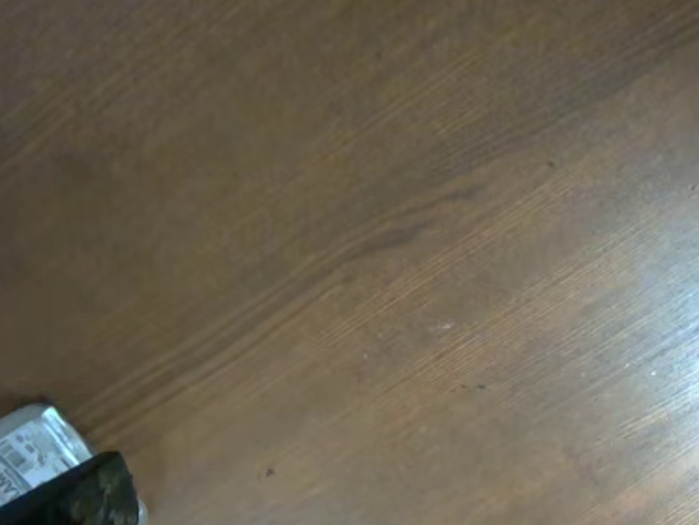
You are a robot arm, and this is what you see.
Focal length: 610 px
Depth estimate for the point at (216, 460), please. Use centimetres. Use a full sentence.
The range from the camera to the point at (216, 460) is 41.8 cm.

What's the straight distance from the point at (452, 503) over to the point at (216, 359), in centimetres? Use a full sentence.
The actual distance between the point at (452, 503) and the point at (216, 359) is close to 18.3 cm.

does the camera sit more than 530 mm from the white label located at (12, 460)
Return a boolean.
false

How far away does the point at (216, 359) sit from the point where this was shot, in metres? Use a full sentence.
In this image, the depth of the point at (216, 359) is roughly 0.406 m.

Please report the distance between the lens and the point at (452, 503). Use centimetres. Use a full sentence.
From the lens, the point at (452, 503) is about 40.0 cm away.

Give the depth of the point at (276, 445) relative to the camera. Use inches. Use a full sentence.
The range from the camera to the point at (276, 445) is 16.2 in.

